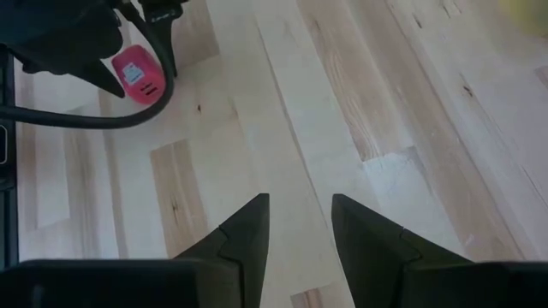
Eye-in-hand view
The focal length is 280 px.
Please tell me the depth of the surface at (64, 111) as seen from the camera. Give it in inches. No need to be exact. 11 in.
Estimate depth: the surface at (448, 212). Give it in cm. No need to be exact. Looks like 21 cm.
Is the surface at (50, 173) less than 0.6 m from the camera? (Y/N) Y.
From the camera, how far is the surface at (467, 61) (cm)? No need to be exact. Its depth is about 24 cm.
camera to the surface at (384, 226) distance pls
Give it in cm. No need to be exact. The depth is 8 cm.
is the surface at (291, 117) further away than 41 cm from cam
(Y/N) N.
